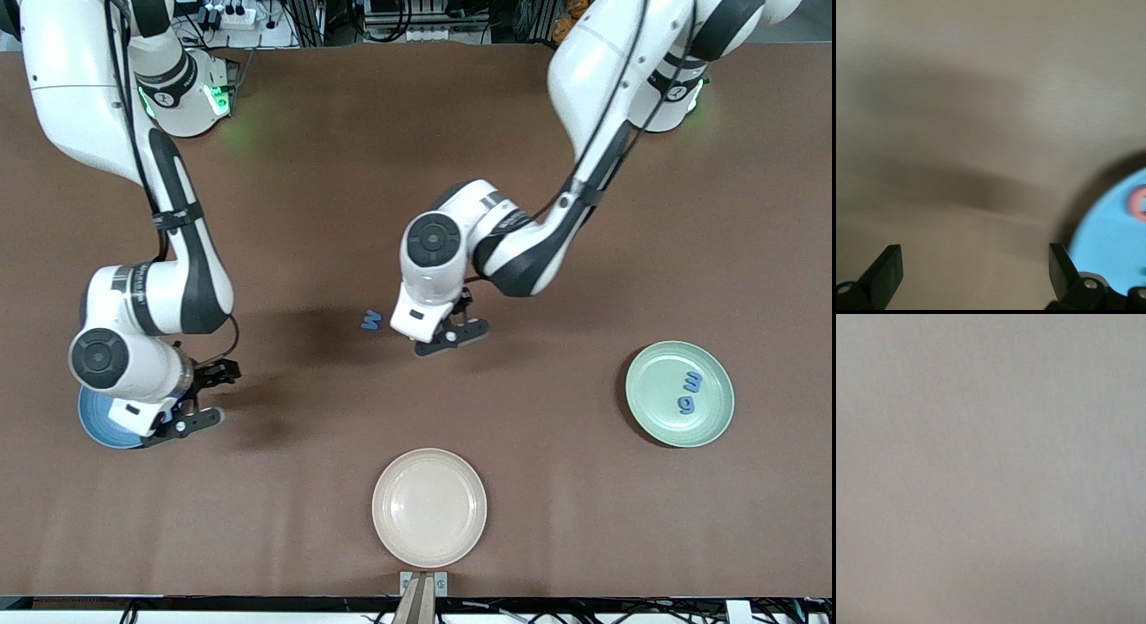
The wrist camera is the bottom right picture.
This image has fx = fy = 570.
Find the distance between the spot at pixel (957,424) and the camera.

221mm

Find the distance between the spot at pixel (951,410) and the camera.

220mm

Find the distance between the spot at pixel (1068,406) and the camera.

225mm

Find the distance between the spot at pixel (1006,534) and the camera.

225mm

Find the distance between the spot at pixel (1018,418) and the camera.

223mm

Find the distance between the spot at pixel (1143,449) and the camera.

229mm

